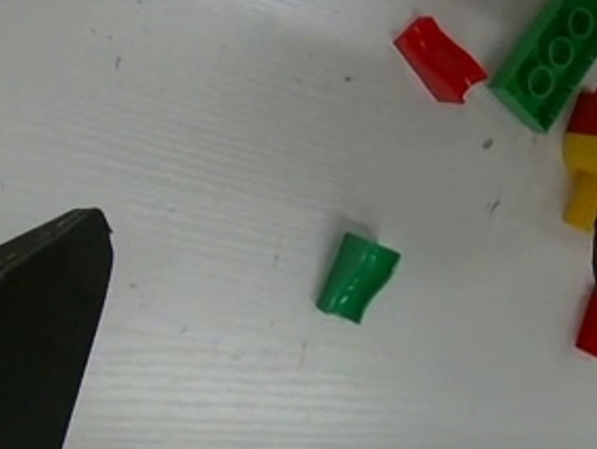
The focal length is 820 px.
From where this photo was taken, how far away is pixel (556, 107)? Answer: 0.332 metres
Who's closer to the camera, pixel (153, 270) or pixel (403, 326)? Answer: Pixel (153, 270)
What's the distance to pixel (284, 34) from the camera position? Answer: 0.294 metres
